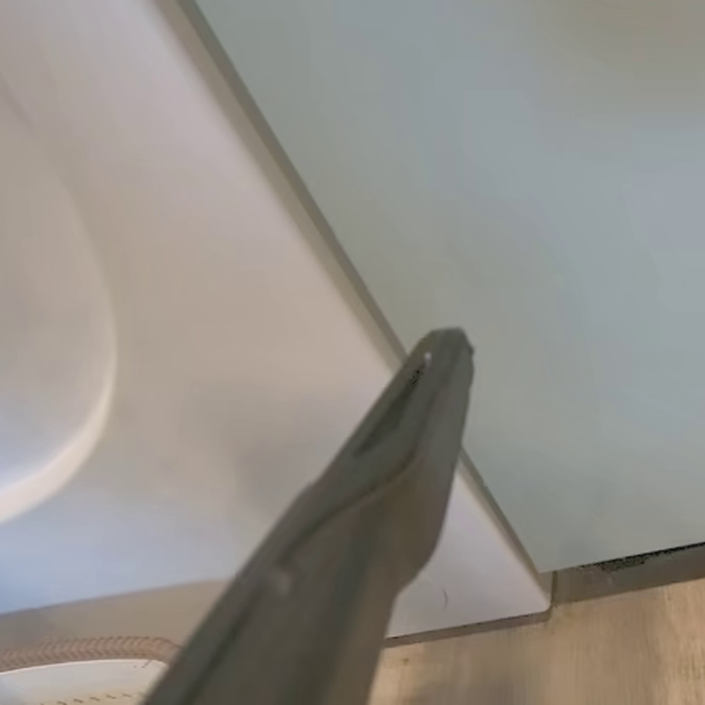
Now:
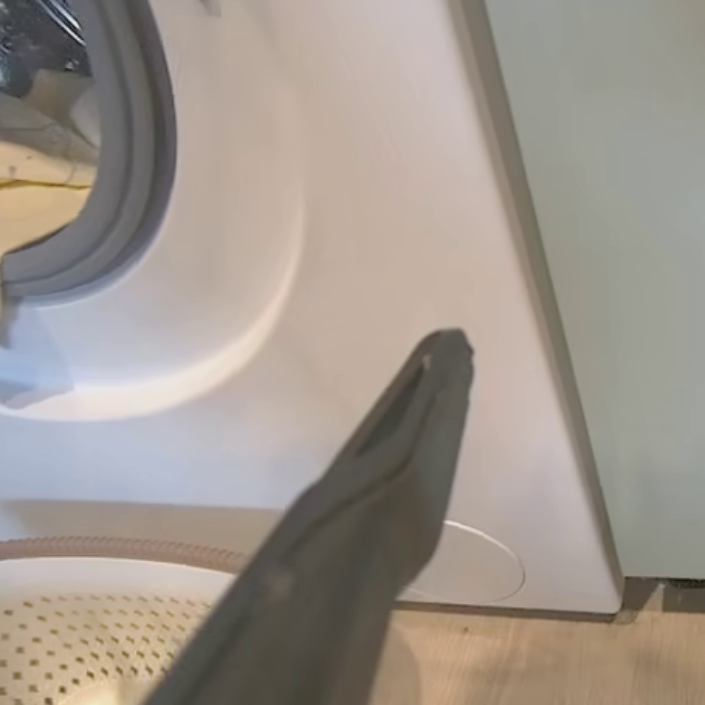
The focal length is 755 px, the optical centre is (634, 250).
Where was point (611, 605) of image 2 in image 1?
[540, 603]
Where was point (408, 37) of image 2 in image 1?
[154, 89]
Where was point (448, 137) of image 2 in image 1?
[226, 180]
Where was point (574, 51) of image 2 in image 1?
[323, 73]
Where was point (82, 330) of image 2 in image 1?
out of view
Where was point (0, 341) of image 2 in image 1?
out of view
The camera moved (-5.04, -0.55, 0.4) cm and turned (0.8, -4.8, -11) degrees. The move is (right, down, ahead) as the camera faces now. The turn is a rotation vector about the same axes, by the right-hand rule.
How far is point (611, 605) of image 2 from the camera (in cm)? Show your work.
Match in image 1: (540, 603)
Lens distortion: small
Corrected for the turn = (540, 603) rotated by (-0.8, 4.8, 11) degrees = (537, 594)
Parallax in x = 537 - 611 = -74 px
Pixels from centre = 537 - 634 = -97 px
Depth = (focal length × move right - pixels from centre × move ahead) / parallax = (755 × (-5.04) - (-97) × 0.4) / (-74) = (-3805.2 - (-38.8)) / (-74) = -3766.4 / (-74) = 50.9 cm
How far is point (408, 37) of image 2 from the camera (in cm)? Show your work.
Match in image 1: (154, 89)
Lens distortion: too large to triangulate
Depth by eye ≈ 26.5 cm
